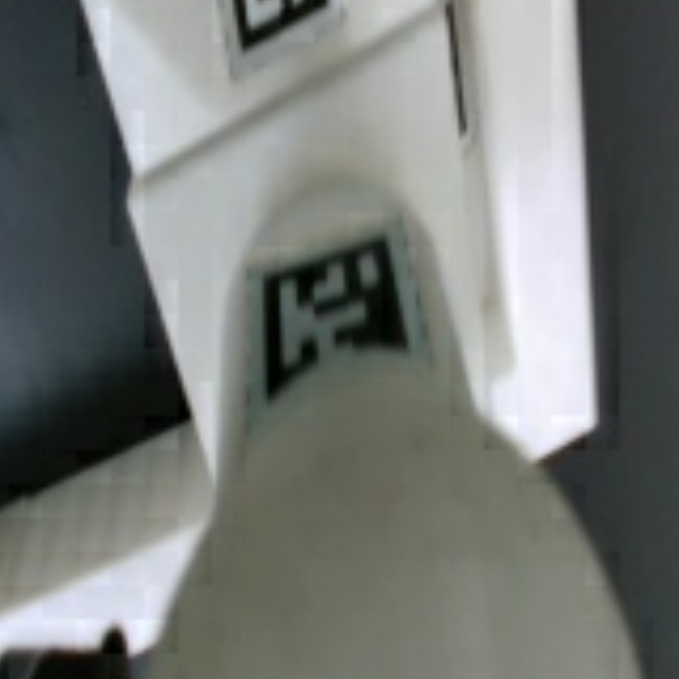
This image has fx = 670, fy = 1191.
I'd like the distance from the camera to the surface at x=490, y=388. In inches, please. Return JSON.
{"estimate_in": 7.1}
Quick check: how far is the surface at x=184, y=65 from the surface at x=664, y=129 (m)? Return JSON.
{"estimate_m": 0.134}
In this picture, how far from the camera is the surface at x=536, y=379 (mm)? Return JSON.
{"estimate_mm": 180}
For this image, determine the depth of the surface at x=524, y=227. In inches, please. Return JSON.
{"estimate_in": 6.5}
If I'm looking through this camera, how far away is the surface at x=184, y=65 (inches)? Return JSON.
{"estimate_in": 6.1}
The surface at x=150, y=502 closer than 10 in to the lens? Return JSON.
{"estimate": true}
